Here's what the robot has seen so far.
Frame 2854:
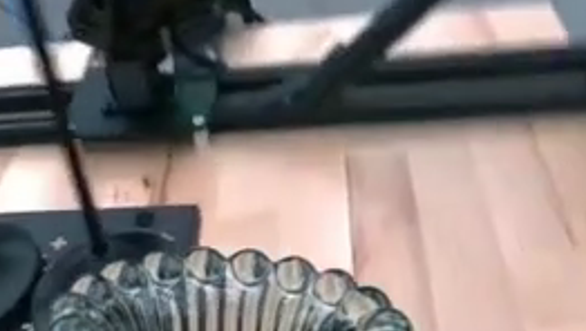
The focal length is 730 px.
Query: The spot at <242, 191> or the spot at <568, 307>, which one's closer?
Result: The spot at <568, 307>
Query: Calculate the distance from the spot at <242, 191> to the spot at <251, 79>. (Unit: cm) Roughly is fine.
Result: 13cm
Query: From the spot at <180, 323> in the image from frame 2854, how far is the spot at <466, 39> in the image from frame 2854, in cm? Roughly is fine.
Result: 63cm
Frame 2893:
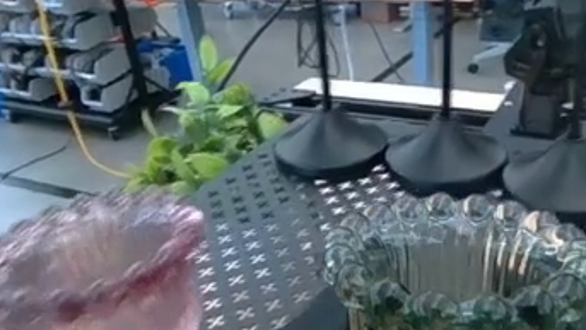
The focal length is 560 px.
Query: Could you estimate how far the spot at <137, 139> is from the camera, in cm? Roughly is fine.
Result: 305cm
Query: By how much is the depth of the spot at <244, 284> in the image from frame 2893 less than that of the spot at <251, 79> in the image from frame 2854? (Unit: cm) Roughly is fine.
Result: 41cm
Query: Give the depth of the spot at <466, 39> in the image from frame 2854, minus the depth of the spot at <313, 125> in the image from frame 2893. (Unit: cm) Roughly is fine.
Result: 36cm
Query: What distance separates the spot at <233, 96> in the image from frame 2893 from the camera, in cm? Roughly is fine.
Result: 45cm
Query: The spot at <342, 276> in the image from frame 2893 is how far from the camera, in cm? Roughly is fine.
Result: 8cm
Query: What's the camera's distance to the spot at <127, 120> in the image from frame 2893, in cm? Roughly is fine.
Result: 317cm
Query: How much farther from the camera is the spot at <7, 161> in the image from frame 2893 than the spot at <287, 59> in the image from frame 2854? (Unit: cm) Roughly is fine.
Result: 230cm
